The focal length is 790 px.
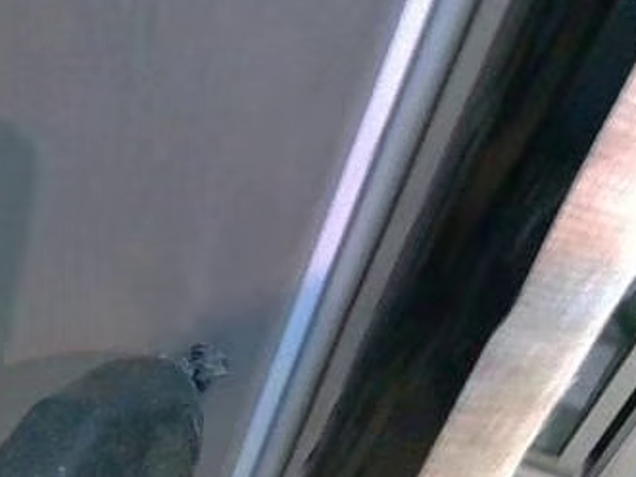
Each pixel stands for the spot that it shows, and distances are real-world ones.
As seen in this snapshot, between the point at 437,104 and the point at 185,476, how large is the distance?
0.055m

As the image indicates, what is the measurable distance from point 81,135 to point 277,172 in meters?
0.023

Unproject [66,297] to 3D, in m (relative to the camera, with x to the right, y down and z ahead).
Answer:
(-0.033, 0.008, 0.105)

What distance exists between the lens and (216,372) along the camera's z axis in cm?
10.7

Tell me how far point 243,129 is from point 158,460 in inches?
1.52

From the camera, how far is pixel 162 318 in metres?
0.105

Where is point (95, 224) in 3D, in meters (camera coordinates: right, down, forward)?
(-0.027, -0.002, 0.100)

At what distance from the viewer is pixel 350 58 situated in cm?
8.8

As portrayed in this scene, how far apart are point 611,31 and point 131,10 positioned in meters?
0.050

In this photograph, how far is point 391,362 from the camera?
0.325ft

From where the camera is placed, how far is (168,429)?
0.089 m

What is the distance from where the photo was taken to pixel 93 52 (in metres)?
0.091

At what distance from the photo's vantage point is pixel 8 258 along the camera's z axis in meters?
0.103

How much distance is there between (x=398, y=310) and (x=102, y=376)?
36mm

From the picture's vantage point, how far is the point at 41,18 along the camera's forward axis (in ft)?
0.293

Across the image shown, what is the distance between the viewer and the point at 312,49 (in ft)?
0.289

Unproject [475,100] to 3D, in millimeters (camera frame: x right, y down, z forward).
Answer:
(17, -15, 85)
